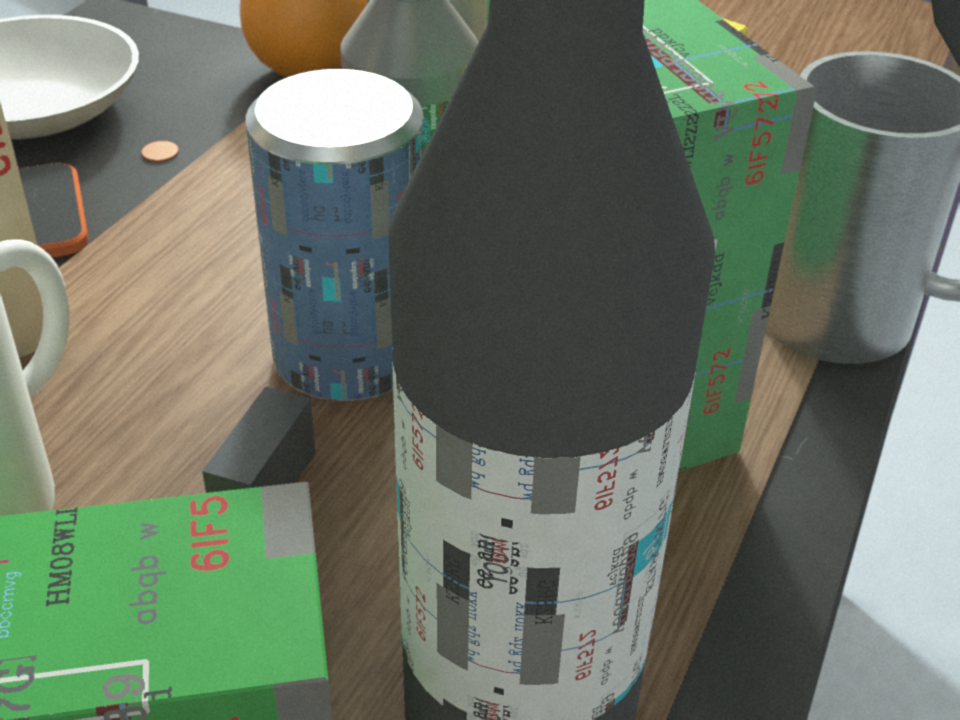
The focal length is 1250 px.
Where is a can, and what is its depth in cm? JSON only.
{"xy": [331, 224], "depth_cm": 46.0}
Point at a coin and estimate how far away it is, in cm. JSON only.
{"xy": [160, 151], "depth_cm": 67.2}
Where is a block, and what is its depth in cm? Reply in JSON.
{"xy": [265, 445], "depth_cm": 45.9}
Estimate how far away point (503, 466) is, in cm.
29.0
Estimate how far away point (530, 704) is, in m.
0.35
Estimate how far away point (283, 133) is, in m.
0.45
